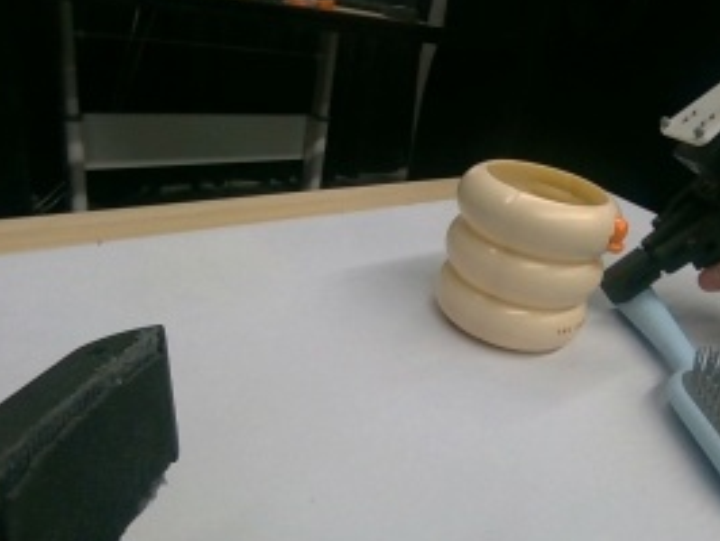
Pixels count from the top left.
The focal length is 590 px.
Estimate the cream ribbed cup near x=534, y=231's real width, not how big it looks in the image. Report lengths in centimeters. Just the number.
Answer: 9.4
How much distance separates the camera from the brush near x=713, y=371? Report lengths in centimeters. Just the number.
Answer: 36.1
